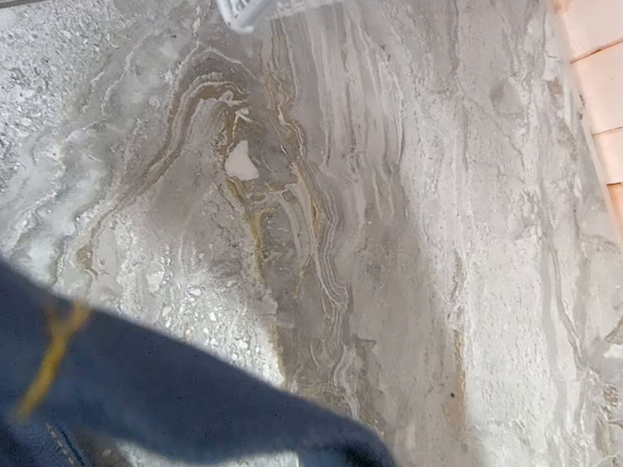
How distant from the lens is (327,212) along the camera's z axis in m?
0.310

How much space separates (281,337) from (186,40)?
16.4 centimetres

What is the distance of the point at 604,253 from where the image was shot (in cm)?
40.3

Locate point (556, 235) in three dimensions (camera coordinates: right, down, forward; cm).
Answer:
(20.5, 0.2, 38.4)

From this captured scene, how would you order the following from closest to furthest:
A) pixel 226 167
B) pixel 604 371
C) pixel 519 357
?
pixel 226 167 → pixel 519 357 → pixel 604 371

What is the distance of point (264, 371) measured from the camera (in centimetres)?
29.3

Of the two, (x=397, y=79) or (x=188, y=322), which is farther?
(x=397, y=79)

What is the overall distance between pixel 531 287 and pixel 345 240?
0.167m

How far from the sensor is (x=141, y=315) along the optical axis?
0.272 m

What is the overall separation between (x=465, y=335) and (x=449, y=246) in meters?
0.061

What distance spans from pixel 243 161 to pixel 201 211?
36mm

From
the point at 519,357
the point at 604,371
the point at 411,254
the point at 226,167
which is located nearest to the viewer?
the point at 226,167

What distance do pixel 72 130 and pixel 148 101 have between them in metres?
0.038

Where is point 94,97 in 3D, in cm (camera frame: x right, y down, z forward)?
(-10.5, -6.4, 26.7)

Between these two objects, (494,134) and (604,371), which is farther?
(604,371)

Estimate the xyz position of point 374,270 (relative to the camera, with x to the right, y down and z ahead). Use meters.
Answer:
(0.043, 0.022, 0.320)

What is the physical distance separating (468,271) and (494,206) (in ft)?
0.175

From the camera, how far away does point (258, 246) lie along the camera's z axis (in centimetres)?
29.4

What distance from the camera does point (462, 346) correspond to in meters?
0.343

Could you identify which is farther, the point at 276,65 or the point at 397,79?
the point at 397,79

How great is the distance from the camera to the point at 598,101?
1.344 feet

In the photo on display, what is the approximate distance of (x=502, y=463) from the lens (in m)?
0.352

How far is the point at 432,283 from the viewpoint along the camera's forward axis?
337mm
